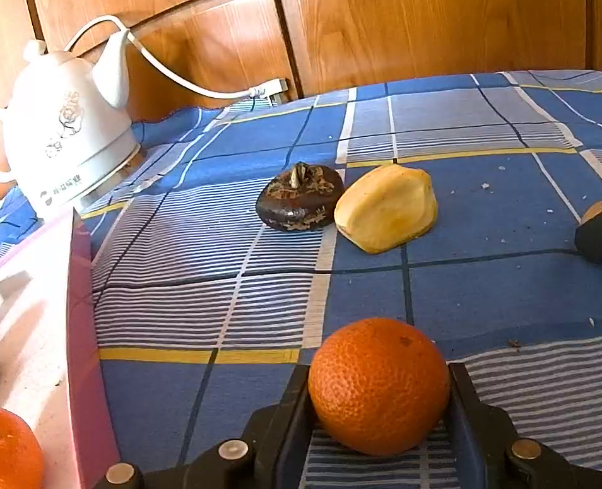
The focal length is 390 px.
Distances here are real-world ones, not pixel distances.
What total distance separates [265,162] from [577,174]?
0.723 ft

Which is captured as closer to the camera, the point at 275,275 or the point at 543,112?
the point at 275,275

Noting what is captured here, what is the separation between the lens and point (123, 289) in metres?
0.205

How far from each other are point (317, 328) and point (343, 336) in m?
0.049

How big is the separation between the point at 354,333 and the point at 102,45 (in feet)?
1.823

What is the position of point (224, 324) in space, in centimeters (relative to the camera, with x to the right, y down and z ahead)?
(-3.4, 3.4, 16.2)

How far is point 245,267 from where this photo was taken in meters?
0.192

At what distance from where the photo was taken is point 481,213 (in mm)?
183

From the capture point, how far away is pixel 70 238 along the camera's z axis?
21.4cm

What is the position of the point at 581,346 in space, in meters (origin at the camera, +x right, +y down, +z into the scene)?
(0.097, 0.035, 0.106)

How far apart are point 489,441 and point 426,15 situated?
45.8cm

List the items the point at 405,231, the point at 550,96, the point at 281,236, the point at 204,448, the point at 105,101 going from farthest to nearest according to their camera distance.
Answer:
the point at 105,101
the point at 550,96
the point at 281,236
the point at 405,231
the point at 204,448

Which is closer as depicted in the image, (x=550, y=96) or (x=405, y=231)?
(x=405, y=231)

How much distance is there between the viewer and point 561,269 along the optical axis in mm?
137

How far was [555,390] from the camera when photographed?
9.7 centimetres

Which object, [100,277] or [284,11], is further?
[284,11]

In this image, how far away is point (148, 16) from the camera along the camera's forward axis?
1.384 feet

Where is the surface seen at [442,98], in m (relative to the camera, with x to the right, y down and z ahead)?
(0.129, -0.143, 0.336)

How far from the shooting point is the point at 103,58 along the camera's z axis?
1.097 ft

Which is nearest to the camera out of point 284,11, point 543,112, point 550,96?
point 543,112

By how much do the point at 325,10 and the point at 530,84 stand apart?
0.249 m

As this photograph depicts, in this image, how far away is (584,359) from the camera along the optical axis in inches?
3.99

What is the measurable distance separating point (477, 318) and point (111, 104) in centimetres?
39.0
